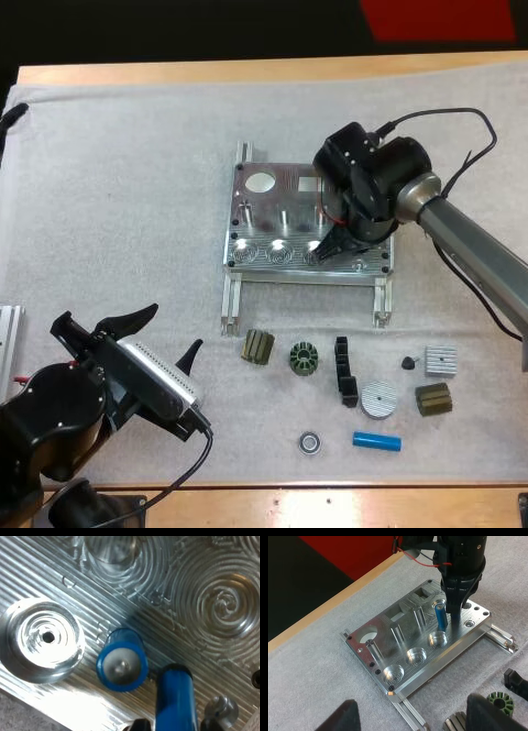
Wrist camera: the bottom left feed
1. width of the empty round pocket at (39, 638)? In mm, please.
40 millimetres
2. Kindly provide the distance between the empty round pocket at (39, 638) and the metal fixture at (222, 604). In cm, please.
8.9 centimetres
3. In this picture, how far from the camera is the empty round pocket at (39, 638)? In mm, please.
150 millimetres
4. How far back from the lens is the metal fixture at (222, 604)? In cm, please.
15.5 centimetres
